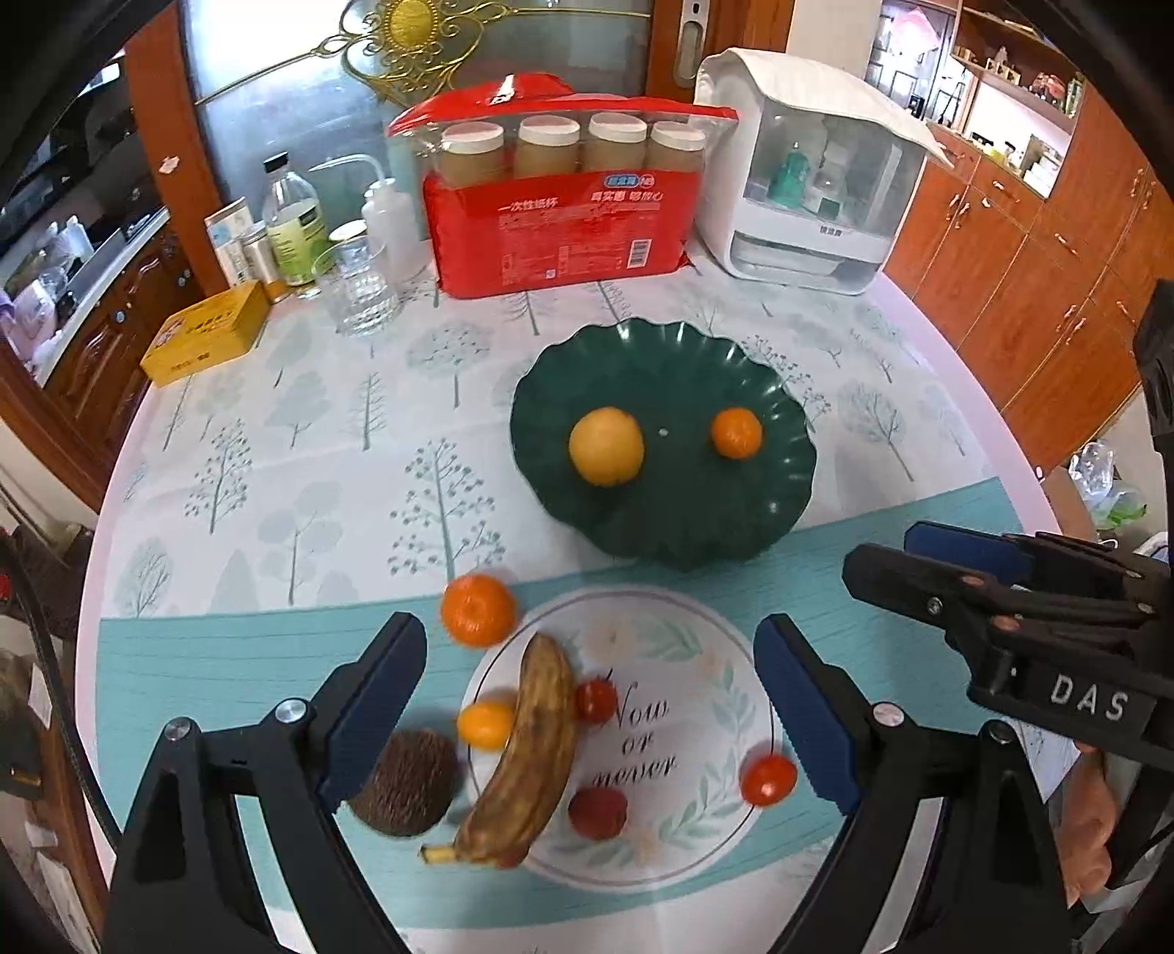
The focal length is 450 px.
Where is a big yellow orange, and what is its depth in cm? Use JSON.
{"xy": [605, 445], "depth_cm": 29.7}
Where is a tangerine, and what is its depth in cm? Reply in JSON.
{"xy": [478, 610], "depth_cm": 24.9}
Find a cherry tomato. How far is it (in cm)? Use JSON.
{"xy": [768, 780], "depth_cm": 21.1}
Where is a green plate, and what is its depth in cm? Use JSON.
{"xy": [690, 508], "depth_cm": 32.4}
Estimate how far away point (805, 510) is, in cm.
33.3
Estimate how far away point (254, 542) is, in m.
0.29
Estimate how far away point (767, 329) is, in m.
0.45
